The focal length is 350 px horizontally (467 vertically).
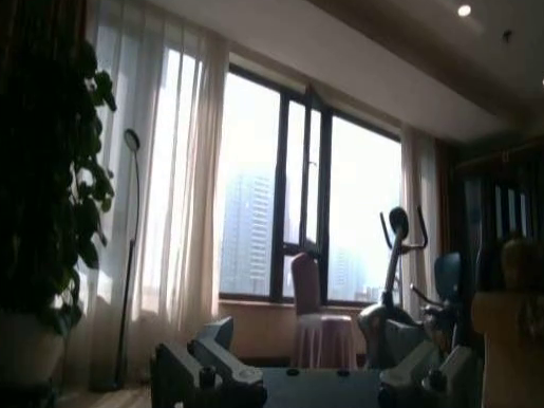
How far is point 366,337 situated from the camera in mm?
2995

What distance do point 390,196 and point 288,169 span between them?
1636 millimetres

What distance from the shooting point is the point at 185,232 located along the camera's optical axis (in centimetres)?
304.6

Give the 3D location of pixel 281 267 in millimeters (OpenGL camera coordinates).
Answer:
(106, -526, -3749)

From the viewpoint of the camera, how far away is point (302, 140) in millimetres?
4064

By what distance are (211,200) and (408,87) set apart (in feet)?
7.471

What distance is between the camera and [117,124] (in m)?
2.903

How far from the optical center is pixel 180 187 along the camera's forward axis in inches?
121.46

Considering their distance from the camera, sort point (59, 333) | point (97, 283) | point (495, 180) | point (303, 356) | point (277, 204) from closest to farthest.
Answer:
point (59, 333), point (97, 283), point (303, 356), point (277, 204), point (495, 180)

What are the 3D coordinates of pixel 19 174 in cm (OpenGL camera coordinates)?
(-127.8, 10.9, -181.5)

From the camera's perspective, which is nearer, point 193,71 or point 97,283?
point 97,283

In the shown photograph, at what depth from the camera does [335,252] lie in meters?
4.113

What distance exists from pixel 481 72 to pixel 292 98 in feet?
6.912

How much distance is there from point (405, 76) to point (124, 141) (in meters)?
2.706

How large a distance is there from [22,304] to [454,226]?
15.809 ft

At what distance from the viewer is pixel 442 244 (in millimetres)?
4659

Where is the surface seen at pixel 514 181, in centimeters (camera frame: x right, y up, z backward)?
(300.8, 21.2, -406.1)

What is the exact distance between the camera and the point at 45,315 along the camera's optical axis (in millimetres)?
1856

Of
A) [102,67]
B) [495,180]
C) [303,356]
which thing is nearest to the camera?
[102,67]

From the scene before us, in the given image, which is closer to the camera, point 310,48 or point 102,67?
point 102,67

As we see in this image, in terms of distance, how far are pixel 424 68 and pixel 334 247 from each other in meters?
1.775

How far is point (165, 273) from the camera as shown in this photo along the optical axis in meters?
2.921

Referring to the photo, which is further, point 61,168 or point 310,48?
point 310,48
